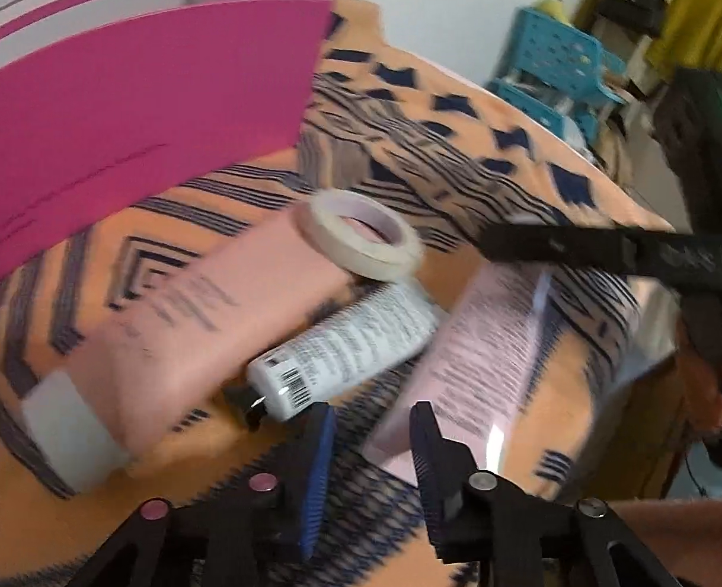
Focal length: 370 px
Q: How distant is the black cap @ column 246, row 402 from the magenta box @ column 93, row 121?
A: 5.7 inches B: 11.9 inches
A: A
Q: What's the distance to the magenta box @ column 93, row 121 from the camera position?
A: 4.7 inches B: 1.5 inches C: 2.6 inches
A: A
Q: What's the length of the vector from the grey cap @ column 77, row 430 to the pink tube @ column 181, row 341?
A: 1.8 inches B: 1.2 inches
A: A
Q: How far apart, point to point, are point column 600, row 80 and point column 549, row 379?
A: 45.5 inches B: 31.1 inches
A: B
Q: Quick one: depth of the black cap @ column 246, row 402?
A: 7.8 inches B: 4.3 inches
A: B
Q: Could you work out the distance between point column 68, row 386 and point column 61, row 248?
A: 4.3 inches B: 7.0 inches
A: A
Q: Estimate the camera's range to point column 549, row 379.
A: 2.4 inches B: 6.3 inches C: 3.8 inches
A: B
